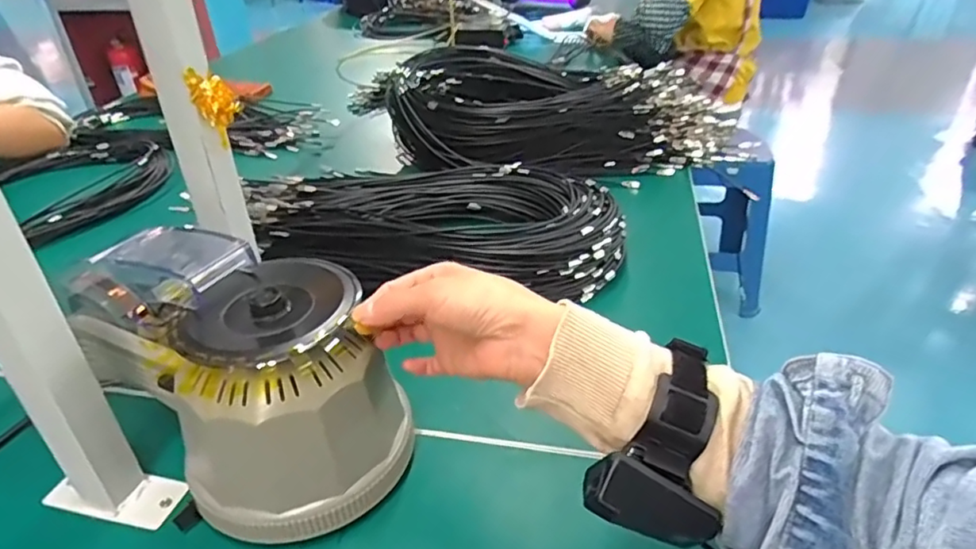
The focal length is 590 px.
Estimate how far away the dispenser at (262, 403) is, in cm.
40.6
